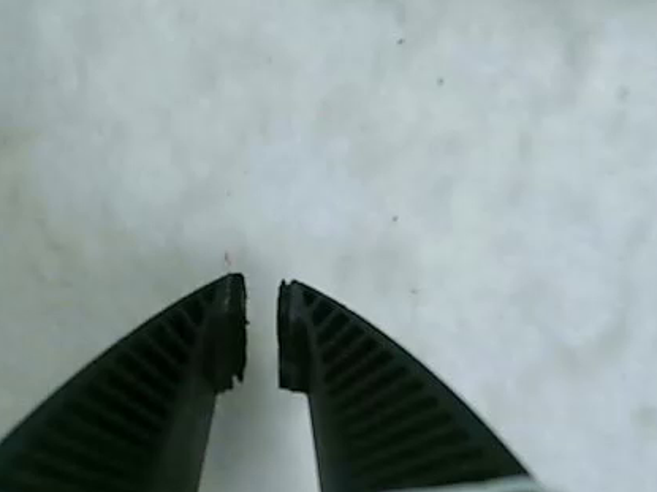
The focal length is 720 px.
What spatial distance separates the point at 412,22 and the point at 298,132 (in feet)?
0.120

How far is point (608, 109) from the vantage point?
167mm

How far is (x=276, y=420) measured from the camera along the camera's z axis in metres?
0.162

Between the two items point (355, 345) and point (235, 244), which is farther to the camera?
point (235, 244)

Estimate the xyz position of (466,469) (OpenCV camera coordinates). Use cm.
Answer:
(1.6, 2.7, 9.1)

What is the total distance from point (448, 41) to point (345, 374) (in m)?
0.090

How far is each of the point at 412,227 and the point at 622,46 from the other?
0.063 m

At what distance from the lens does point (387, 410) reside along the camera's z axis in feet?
0.332

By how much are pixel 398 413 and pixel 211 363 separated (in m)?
0.032

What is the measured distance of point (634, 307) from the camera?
0.550 feet

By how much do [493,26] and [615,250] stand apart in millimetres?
58

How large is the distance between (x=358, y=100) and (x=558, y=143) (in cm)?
4.6

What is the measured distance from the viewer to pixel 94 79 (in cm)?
16.0

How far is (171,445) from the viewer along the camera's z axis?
9.5 cm

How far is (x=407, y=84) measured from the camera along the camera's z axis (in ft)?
0.541

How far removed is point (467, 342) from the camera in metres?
0.165

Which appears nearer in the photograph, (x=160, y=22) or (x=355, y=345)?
(x=355, y=345)

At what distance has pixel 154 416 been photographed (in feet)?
0.317

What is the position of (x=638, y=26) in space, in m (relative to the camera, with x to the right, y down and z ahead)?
(0.071, -0.050, 0.168)

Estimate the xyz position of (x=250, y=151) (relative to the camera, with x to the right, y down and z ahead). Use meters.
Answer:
(-0.018, -0.022, 0.162)
